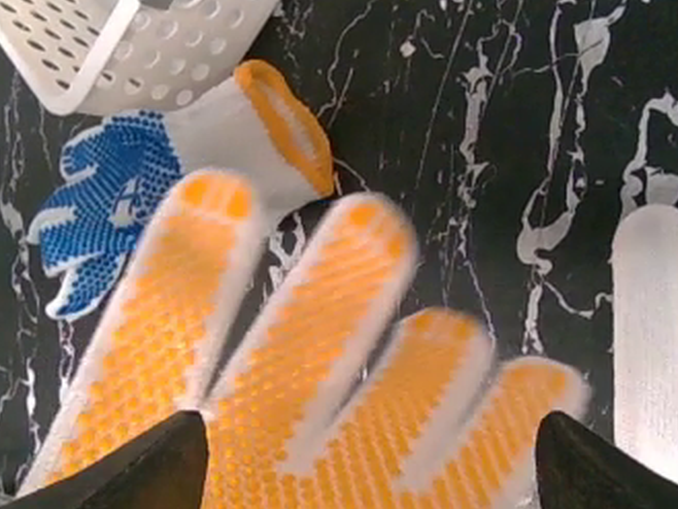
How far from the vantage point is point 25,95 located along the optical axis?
19.92 inches

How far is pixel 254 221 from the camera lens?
8.06 inches

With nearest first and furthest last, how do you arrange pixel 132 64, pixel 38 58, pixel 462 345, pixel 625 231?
pixel 462 345 → pixel 625 231 → pixel 132 64 → pixel 38 58

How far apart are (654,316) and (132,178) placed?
9.28 inches

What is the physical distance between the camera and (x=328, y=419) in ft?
0.59

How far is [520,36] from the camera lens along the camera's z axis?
0.32m

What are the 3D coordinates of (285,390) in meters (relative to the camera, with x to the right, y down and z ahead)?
(-0.012, 0.031, 0.185)

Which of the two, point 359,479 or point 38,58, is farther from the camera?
point 38,58

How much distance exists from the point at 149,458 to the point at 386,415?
72mm

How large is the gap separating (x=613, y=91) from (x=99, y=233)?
249 millimetres

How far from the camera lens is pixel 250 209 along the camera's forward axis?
8.04 inches

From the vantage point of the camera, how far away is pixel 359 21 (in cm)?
36.2

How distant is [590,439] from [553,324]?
0.604ft

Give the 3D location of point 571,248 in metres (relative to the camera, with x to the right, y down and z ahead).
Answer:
(0.087, -0.002, 0.300)

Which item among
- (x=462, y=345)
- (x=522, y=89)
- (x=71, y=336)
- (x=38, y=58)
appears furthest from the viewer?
(x=71, y=336)

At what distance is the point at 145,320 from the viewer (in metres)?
0.19

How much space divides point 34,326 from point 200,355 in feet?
1.12

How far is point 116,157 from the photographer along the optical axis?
1.273ft

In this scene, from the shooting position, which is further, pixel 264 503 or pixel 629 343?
pixel 629 343

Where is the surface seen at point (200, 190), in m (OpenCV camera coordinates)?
(-0.034, -0.015, 0.205)

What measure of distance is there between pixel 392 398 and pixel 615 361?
137mm

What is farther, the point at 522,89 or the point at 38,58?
the point at 38,58

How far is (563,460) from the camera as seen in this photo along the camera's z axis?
0.418ft
